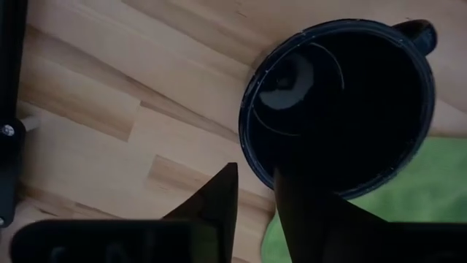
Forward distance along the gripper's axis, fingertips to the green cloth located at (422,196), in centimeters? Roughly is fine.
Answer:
10
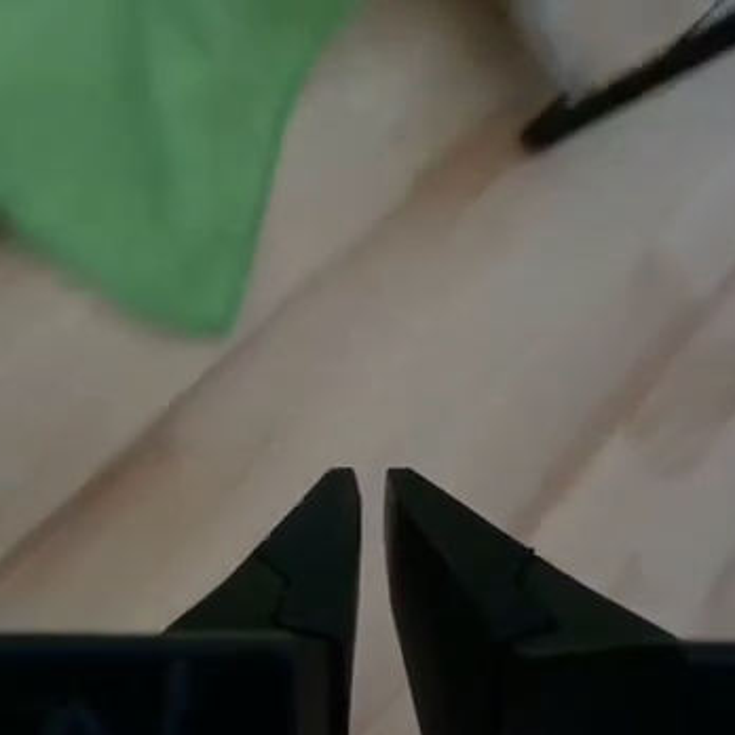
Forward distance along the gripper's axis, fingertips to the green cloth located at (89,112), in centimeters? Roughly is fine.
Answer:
14
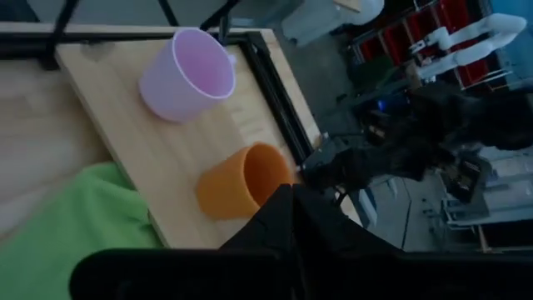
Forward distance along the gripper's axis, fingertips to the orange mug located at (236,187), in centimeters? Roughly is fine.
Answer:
17
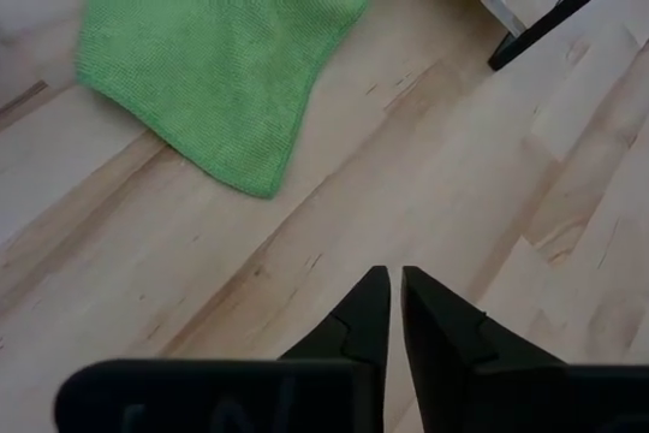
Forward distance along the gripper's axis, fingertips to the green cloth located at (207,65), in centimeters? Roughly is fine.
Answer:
15
